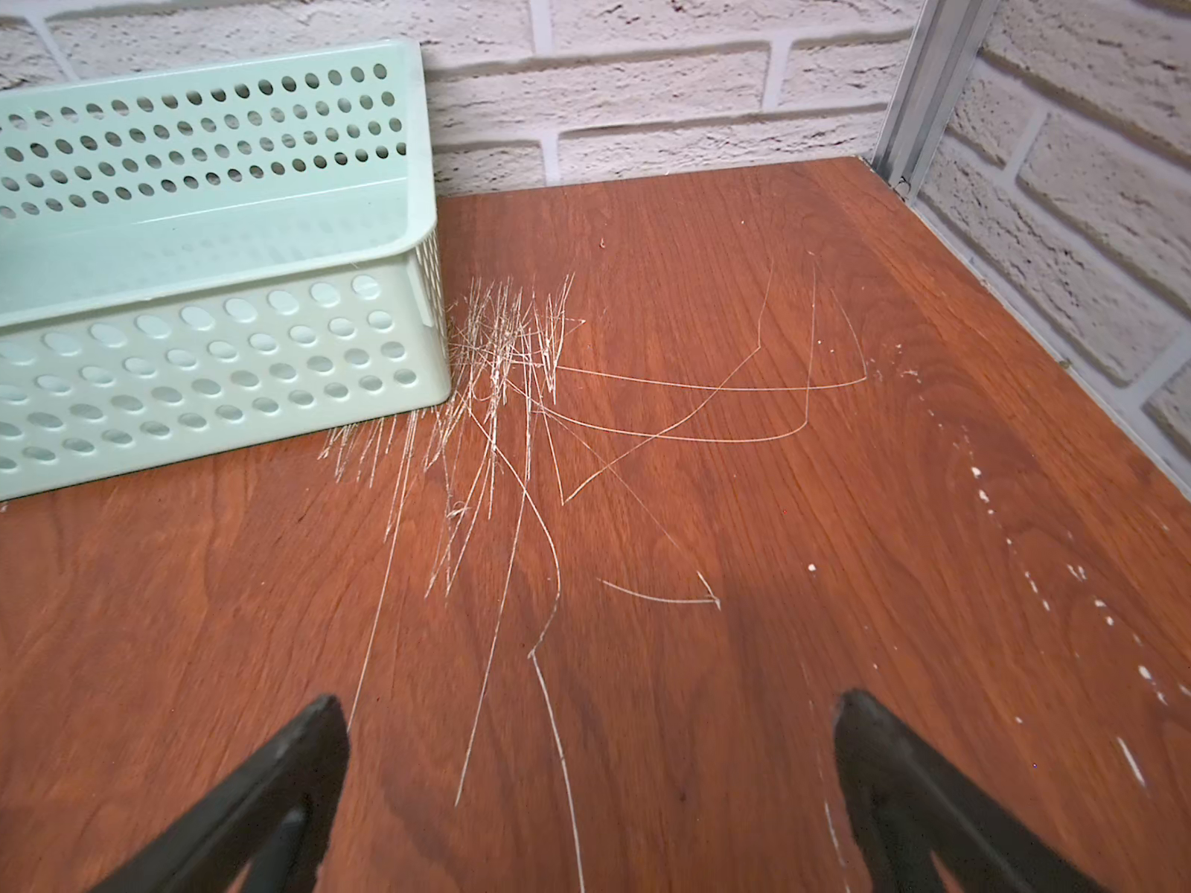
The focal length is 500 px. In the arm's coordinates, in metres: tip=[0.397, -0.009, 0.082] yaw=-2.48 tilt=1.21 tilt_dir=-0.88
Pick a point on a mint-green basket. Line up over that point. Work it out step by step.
Mint-green basket: at (255, 295)
Spot straight below the gripper: (617, 799)
Offset right in the picture ~ -0.127 m
Offset up in the picture ~ 0.131 m
Picture right, in the arm's axes = (cos(yaw), sin(yaw)) = (cos(-2.48), sin(-2.48)) = (-0.789, -0.614)
Picture up, in the arm's axes = (-sin(yaw), cos(yaw)) = (0.614, -0.789)
Move = offset right * picture right + offset up * picture up = -0.127 * (-0.789, -0.614) + 0.131 * (0.614, -0.789) = (0.181, -0.025) m
Target = tip + move = (0.397, -0.009) + (0.181, -0.025) = (0.578, -0.034) m
Length of the move = sqrt(0.181**2 + (-0.025)**2) = 0.183 m
Lined up to begin with (within 0.02 m)? 0.183 >= 0.02, so no
